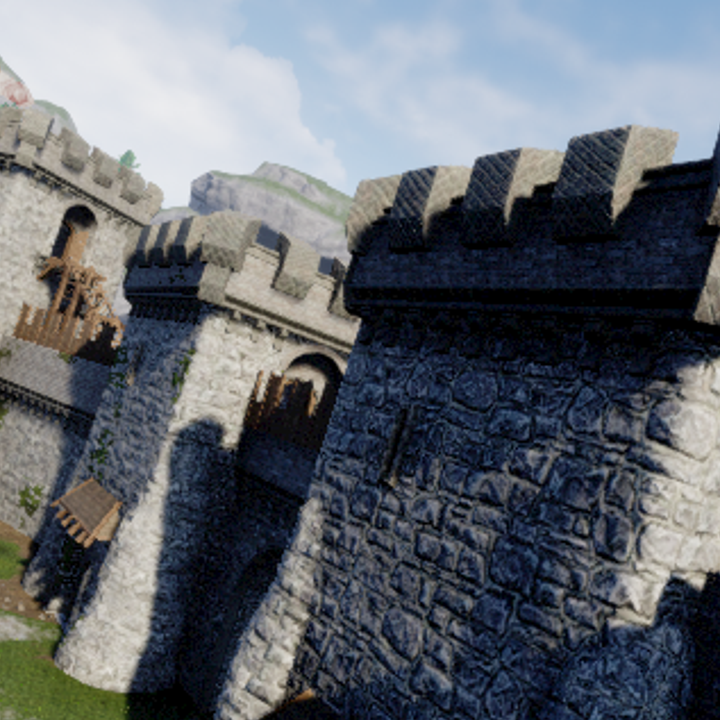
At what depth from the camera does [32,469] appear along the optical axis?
4183cm

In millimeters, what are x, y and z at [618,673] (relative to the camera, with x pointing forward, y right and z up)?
(9926, 3745, -4523)

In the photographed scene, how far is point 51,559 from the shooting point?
1298 inches

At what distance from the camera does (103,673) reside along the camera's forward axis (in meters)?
25.4

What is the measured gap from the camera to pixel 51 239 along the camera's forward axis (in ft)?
160

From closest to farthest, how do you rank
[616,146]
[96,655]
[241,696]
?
[616,146]
[241,696]
[96,655]

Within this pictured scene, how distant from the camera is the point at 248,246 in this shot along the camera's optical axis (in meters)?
27.2

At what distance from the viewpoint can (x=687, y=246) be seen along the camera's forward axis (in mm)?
10755

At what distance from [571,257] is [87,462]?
2708 cm

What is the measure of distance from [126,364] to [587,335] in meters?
25.5

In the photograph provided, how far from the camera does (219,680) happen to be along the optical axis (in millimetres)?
25818

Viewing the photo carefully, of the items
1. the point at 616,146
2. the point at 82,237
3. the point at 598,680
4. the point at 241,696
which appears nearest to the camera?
the point at 598,680

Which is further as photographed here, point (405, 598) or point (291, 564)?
point (291, 564)

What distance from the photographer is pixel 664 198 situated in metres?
11.4

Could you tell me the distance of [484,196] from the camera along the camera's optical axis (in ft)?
47.0

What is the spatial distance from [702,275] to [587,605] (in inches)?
207

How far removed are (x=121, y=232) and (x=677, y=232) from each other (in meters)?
48.2

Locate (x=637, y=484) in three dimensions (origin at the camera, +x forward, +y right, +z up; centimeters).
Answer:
(1069, 426, -192)

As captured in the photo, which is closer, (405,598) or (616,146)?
(616,146)

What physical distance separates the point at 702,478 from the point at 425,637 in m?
5.89

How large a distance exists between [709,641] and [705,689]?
701 millimetres

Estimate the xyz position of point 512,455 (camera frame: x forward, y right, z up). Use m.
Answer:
(12.96, 2.81, -1.76)

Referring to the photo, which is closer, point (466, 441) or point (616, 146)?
point (616, 146)
